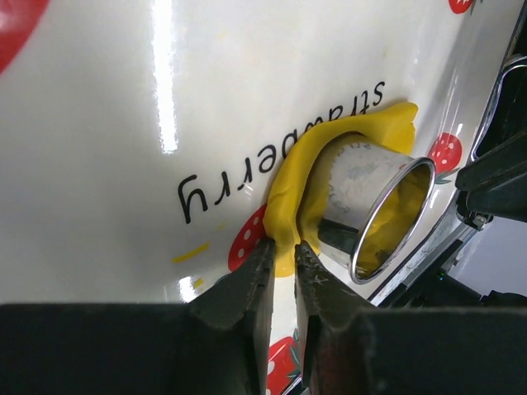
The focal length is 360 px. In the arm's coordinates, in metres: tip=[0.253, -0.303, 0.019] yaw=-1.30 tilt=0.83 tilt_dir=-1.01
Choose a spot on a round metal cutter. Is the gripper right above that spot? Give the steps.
Round metal cutter: at (373, 207)
Going straight down, the gripper lands at: (282, 246)
Error right in the image ≈ 0.018 m
Error up in the image ≈ 0.026 m
Image right, in the arm's axes = (cos(yaw), sin(yaw)) = (cos(-1.30), sin(-1.30)) = (0.267, -0.964)
Image up, in the arm's axes = (-sin(yaw), cos(yaw)) = (0.964, 0.267)
Move = error right · image right + error up · image up = 0.018 · (0.267, -0.964) + 0.026 · (0.964, 0.267) = (0.030, -0.010) m
New position = tip + move = (0.253, -0.303) + (0.030, -0.010) = (0.283, -0.313) m
Distance to move = √(0.030² + (-0.010)²) = 0.032 m
Lined up (within 0.02 m)? 0.032 ≥ 0.02, so no
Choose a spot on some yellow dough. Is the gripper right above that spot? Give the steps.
Yellow dough: at (292, 186)
Going straight down, the gripper lands at: (282, 246)
Error right in the image ≈ 0.005 m
Error up in the image ≈ 0.029 m
Image right, in the arm's axes = (cos(yaw), sin(yaw)) = (cos(-1.30), sin(-1.30)) = (0.267, -0.964)
Image up, in the arm's axes = (-sin(yaw), cos(yaw)) = (0.964, 0.267)
Move = error right · image right + error up · image up = 0.005 · (0.267, -0.964) + 0.029 · (0.964, 0.267) = (0.029, 0.003) m
New position = tip + move = (0.253, -0.303) + (0.029, 0.003) = (0.282, -0.300) m
Distance to move = √(0.029² + 0.003²) = 0.029 m
Lined up (within 0.02 m)? 0.029 ≥ 0.02, so no
